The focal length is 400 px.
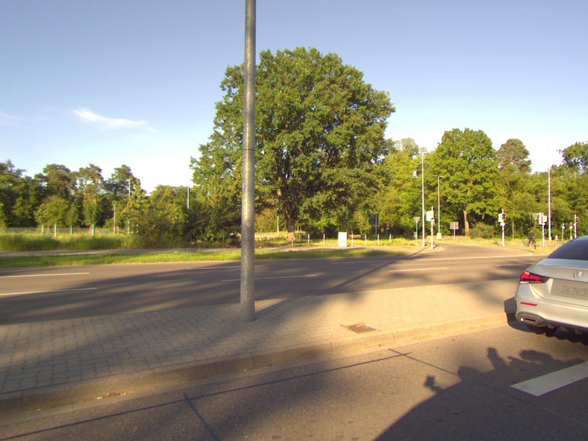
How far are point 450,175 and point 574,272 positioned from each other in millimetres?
76449

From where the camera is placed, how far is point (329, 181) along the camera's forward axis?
44746 millimetres

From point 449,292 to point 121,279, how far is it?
7591 mm

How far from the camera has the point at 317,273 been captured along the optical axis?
37.7 feet

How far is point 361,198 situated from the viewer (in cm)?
4360

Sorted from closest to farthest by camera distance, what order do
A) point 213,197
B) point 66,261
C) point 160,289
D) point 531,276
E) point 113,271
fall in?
1. point 531,276
2. point 160,289
3. point 113,271
4. point 66,261
5. point 213,197

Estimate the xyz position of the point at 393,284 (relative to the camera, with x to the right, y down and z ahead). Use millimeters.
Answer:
(2397, 1482, 9573)

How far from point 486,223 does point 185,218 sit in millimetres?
65472

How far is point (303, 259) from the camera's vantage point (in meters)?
16.8

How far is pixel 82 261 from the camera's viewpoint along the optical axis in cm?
1483

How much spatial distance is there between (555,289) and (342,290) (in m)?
4.45

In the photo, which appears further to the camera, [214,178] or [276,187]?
[276,187]

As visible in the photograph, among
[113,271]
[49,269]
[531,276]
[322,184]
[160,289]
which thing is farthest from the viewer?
[322,184]

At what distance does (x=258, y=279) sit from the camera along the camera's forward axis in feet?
32.9

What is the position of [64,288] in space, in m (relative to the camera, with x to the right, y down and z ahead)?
(-4.87, 1.38, 8.32)

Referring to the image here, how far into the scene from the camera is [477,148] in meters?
74.7

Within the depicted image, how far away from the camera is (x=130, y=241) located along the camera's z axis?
2413 centimetres

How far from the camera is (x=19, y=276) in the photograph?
33.0 feet

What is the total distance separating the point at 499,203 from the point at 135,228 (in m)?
75.6

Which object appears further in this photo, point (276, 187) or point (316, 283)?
point (276, 187)

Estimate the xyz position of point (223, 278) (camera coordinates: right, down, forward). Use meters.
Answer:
(-1.82, 1.43, 10.10)

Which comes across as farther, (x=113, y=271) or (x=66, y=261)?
(x=66, y=261)

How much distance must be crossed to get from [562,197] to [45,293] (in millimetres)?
87459
